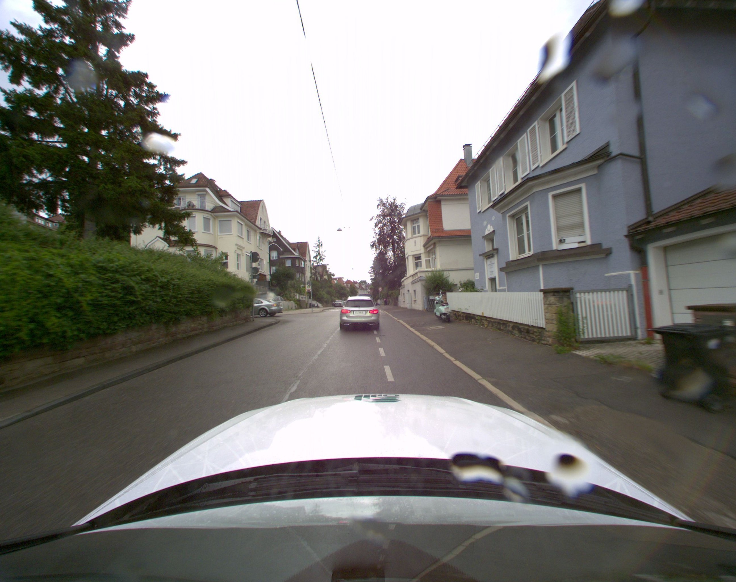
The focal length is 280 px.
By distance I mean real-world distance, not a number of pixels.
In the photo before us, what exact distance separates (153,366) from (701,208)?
1189 centimetres

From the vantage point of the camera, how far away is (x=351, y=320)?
11.3 m

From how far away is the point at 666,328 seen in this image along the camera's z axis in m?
3.34

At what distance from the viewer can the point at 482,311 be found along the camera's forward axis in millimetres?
10464

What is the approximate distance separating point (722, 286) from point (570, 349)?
287 centimetres

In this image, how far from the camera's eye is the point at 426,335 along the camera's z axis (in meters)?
9.46

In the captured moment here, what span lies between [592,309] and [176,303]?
38.2 ft

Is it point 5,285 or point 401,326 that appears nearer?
point 5,285

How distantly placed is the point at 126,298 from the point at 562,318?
1032cm

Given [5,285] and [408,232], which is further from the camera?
[408,232]

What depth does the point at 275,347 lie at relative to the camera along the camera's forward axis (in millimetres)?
8118

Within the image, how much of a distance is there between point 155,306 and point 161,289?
0.50m

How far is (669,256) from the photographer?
20.3 feet

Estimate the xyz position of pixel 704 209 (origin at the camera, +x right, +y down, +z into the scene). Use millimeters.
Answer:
(6092, -1438, 5058)

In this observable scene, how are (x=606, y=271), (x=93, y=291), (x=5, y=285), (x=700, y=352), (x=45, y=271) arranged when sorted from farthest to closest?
1. (x=606, y=271)
2. (x=93, y=291)
3. (x=45, y=271)
4. (x=5, y=285)
5. (x=700, y=352)

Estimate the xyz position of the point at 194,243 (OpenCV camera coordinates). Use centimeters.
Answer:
(-823, -206, 1265)

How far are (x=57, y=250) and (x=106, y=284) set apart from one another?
5.17 ft

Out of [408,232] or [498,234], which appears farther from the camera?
[408,232]

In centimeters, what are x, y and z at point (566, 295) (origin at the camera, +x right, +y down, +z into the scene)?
(446, 14, 635)

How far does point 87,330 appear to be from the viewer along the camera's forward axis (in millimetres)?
5889

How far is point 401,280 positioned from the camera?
101 ft

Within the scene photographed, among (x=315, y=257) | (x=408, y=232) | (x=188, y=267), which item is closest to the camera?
(x=188, y=267)

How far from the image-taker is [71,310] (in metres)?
5.46
